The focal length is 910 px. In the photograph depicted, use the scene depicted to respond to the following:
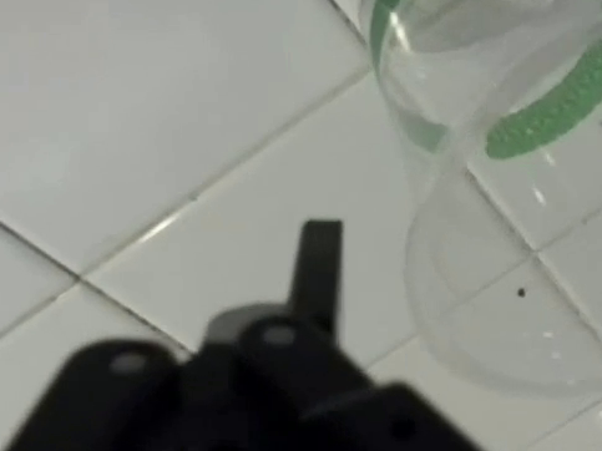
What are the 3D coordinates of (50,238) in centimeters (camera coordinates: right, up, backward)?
(-7.2, -0.3, -27.2)

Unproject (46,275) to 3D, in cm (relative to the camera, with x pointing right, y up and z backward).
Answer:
(-7.5, -1.5, -28.1)

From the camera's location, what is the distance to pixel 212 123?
25.9 cm

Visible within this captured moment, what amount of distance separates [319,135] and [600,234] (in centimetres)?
12.8

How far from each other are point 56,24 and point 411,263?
0.147m

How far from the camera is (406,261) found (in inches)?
12.41

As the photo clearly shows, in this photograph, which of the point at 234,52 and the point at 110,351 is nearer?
the point at 110,351

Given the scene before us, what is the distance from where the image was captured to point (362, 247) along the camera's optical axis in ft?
1.006

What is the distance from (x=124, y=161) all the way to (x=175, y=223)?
29 millimetres

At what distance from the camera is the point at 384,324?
13.23 inches

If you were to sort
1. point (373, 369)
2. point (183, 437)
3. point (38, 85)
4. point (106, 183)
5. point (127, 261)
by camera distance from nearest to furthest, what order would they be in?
point (183, 437) < point (38, 85) < point (106, 183) < point (127, 261) < point (373, 369)

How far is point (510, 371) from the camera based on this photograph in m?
0.377

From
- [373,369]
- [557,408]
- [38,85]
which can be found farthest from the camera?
[557,408]

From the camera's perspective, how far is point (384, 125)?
0.901 ft

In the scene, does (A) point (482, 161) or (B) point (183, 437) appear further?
(A) point (482, 161)

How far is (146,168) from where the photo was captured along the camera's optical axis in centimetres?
26.4

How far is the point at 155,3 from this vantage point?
231 mm

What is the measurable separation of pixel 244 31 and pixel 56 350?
0.412 ft

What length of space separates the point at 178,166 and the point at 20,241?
1.97 inches

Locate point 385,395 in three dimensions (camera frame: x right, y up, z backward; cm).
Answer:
(0.9, -1.9, -10.2)

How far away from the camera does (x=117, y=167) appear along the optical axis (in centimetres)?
26.1
